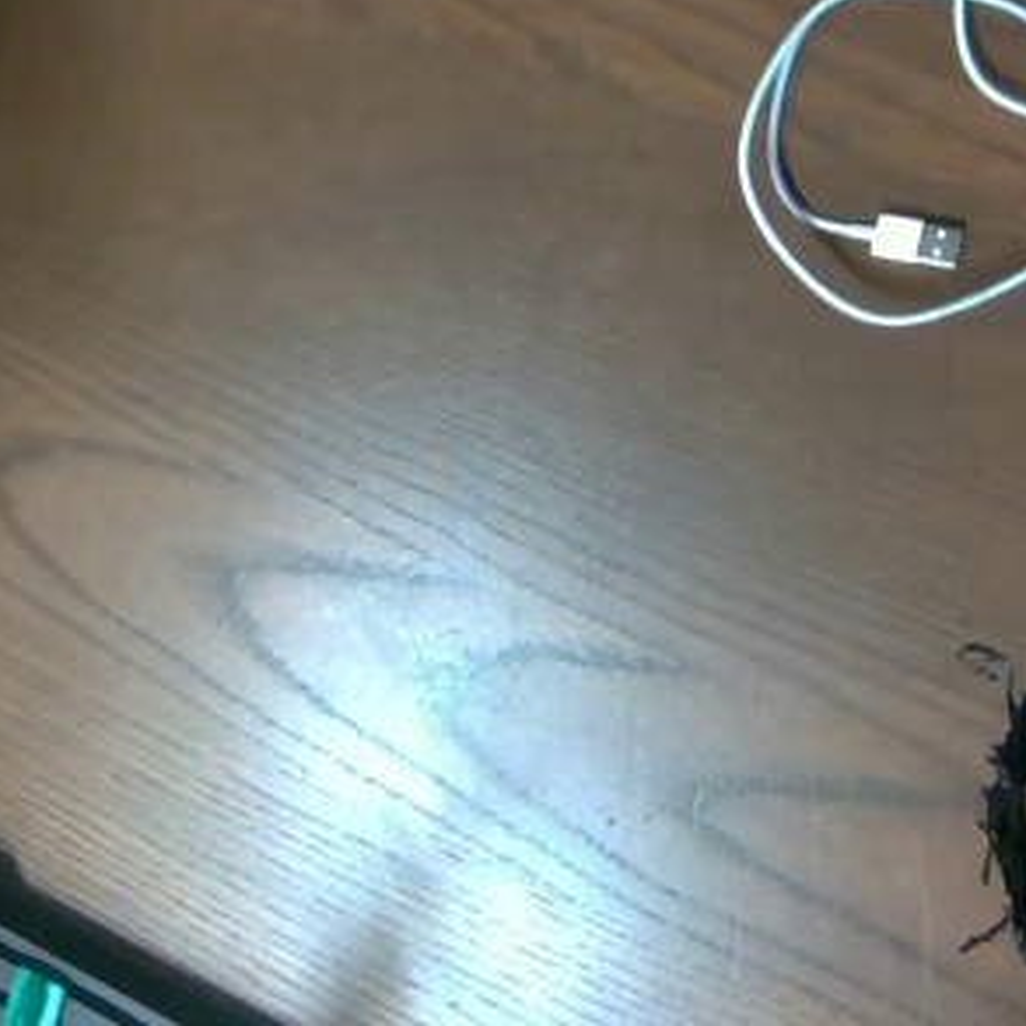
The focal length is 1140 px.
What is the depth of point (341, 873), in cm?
43.8
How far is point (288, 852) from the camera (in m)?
0.444
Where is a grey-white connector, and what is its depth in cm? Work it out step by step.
Location: (915, 239)
Endpoints: (874, 234), (961, 248)
Apparent size = sqrt((961 - 874)**2 + (248 - 234)**2) = 88 px
True size ~ 2.7 cm
Distance = focal length * true size / apparent size = 1140 * 2.7 / 88 = 35.0 cm
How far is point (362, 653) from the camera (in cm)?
43.0
